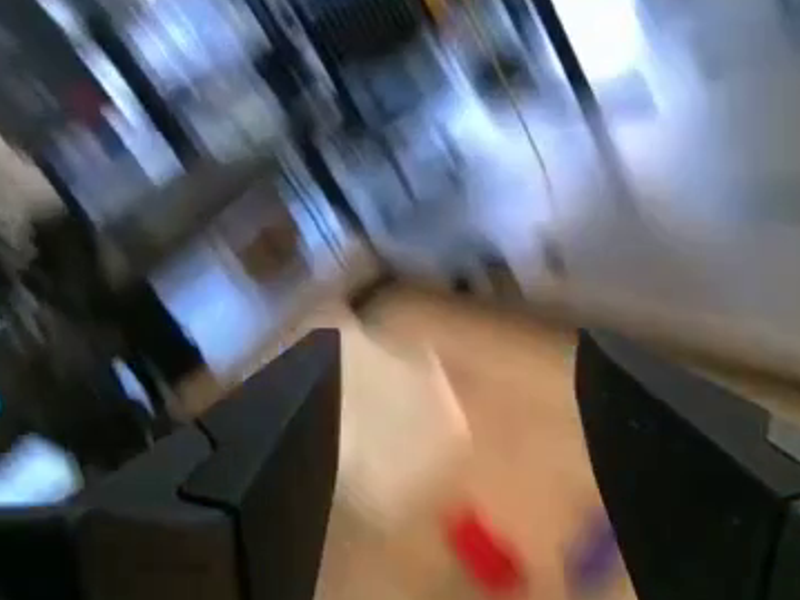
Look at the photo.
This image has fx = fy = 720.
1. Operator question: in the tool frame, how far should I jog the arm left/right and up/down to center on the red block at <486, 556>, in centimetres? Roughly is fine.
4 centimetres right, 30 centimetres down.
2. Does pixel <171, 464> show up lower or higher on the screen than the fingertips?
Lower.
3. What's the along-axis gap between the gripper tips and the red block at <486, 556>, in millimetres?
267 millimetres.
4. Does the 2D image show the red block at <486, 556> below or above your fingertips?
Below.
